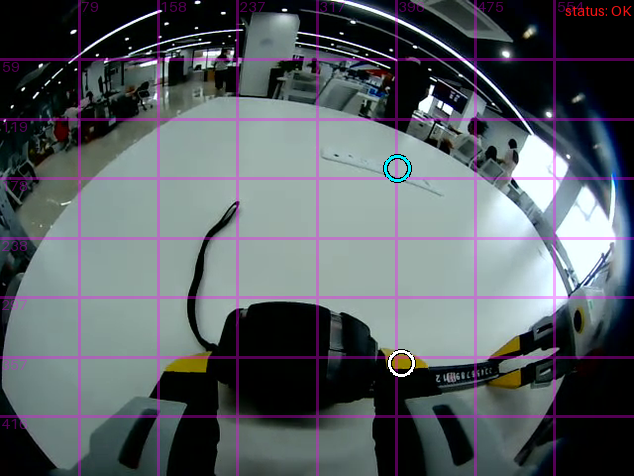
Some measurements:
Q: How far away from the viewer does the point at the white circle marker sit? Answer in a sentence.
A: The distance from the camera to the point at the white circle marker is 79 mm.
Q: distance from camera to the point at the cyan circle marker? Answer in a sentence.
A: Measured from the camera, the point at the cyan circle marker is 432 mm away.
